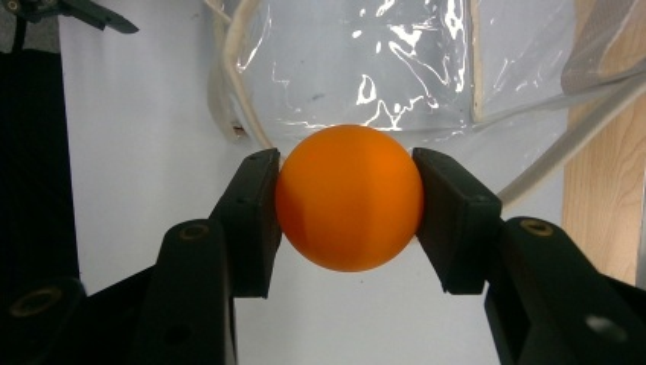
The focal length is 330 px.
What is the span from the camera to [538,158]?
323 mm

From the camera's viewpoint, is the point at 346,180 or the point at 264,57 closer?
the point at 346,180

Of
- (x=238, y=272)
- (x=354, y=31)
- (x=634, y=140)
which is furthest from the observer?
(x=634, y=140)

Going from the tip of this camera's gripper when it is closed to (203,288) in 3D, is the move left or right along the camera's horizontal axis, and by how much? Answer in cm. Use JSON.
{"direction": "left", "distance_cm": 2.9}

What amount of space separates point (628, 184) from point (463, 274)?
0.391 m

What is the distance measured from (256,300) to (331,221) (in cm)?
28.8

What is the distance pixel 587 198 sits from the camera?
0.346 m

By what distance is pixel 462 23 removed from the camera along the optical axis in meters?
0.313

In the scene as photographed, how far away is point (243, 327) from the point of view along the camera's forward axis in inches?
13.54

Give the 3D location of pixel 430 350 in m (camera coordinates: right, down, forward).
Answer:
(0.114, 0.178, 0.347)

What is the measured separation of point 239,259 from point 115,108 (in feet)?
1.053

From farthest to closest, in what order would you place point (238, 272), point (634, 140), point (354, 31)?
point (634, 140) → point (354, 31) → point (238, 272)

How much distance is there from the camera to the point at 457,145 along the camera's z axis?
1.069ft

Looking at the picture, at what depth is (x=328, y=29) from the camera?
0.317 meters

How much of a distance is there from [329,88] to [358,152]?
0.804ft

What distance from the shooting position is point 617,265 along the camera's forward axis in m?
0.353

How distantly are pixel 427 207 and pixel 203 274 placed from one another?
62 millimetres

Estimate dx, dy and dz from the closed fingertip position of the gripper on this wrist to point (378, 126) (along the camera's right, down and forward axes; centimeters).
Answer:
(4.6, -6.1, 21.2)

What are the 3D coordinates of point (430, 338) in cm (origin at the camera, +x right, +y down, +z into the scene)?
(11.3, 16.4, 34.5)

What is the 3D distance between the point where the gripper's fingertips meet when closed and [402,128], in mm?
231

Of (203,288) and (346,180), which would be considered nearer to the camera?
(203,288)

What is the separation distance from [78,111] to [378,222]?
359 millimetres

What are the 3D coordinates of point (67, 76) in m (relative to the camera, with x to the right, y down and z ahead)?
(-0.250, -0.104, 0.323)

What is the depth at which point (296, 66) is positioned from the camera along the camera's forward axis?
0.320 metres

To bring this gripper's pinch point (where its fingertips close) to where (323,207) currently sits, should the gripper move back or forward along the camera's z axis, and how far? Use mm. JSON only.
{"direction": "back", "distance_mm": 26}

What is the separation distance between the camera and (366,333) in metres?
0.345

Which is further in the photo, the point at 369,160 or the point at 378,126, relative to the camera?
the point at 378,126
